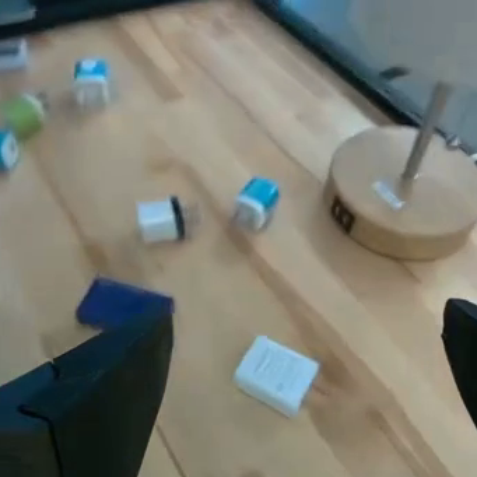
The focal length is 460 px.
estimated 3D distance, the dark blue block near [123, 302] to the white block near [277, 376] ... 12.2 centimeters
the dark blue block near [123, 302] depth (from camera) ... 32.6 centimeters
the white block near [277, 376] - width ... 4.6 centimeters
